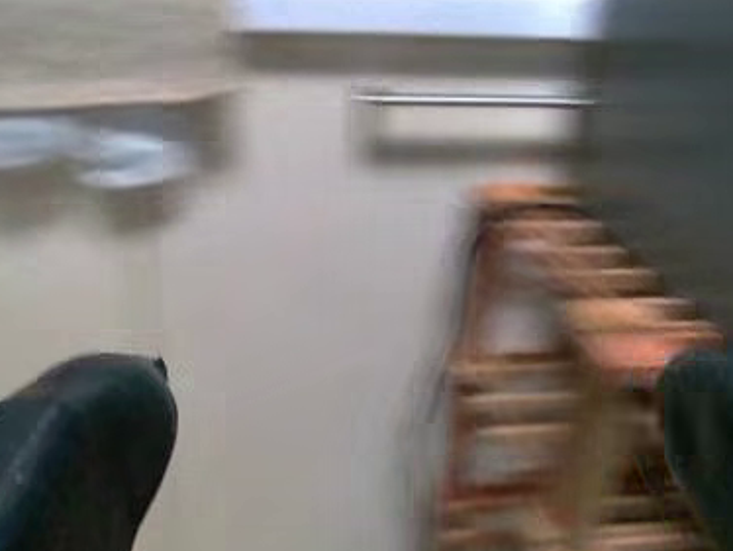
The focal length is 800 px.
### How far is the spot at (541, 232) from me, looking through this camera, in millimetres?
710 mm.

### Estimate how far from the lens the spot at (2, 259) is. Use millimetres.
674 mm.

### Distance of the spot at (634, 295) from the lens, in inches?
23.0 in.

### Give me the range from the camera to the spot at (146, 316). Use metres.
0.743 m.

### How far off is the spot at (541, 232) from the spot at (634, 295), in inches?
5.6 in.

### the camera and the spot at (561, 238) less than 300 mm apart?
No.

